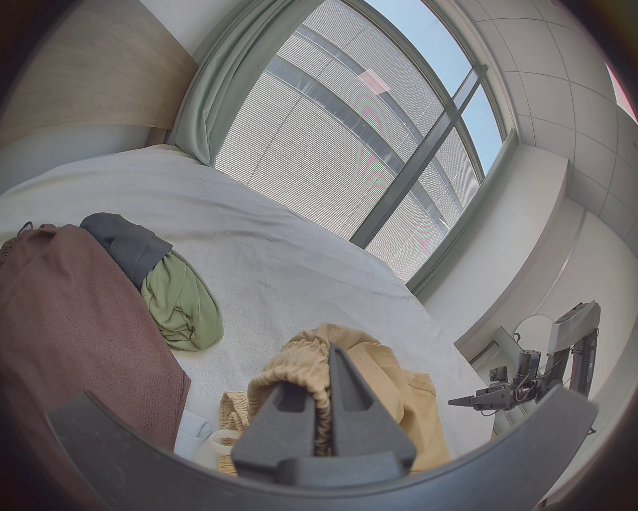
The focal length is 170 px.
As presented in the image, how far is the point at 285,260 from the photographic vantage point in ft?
1.618

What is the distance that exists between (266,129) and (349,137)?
22.82 inches

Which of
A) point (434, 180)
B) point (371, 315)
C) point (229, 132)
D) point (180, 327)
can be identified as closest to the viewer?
point (180, 327)

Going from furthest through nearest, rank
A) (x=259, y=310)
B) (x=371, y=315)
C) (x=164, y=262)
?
(x=371, y=315) → (x=259, y=310) → (x=164, y=262)

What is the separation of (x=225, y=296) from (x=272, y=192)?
3.311ft

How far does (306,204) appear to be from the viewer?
125.8cm

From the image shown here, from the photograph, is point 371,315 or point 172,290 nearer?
point 172,290

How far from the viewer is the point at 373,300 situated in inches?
25.78

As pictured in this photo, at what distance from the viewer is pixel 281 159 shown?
1024 mm

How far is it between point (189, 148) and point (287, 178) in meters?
0.635

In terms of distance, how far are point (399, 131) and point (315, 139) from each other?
743 mm

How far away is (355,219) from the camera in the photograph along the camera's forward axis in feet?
4.858

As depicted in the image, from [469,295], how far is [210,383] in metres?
2.173

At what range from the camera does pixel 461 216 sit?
1.583 m

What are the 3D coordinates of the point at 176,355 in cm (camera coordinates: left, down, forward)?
(16.8, 11.7, 14.8)

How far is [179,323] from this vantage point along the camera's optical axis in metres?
0.165

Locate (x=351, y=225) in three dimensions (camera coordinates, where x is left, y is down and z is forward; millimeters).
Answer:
(-285, -276, 1496)

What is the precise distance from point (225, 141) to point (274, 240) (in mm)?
807

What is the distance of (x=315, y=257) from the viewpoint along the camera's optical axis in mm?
658

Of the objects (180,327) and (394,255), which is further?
(394,255)

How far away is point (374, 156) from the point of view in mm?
1209

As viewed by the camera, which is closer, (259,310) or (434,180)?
(259,310)

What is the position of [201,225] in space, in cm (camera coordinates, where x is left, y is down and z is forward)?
(28.3, -7.5, 36.5)
